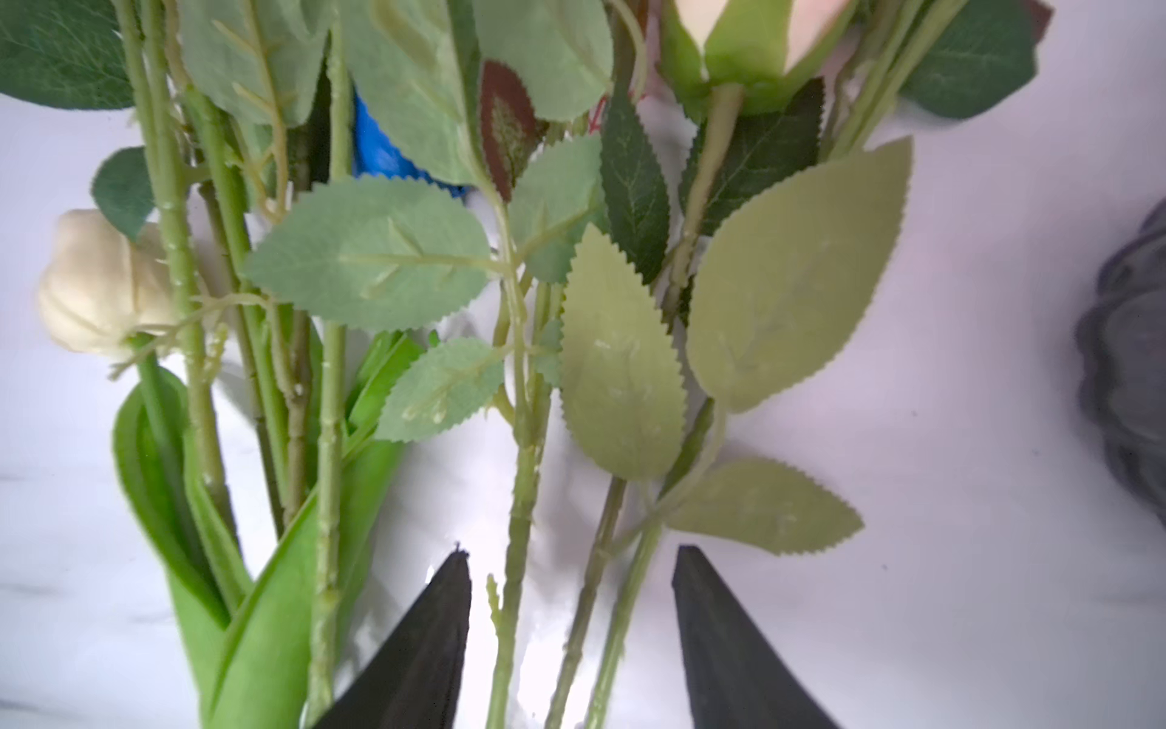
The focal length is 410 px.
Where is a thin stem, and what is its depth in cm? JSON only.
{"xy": [726, 99], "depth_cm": 8.7}
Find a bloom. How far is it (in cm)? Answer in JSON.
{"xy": [103, 292], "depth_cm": 10.8}
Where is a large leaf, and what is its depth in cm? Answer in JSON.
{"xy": [625, 398], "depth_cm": 9.4}
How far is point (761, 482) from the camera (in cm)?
10.3
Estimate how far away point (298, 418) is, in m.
0.104
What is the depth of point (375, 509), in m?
0.106
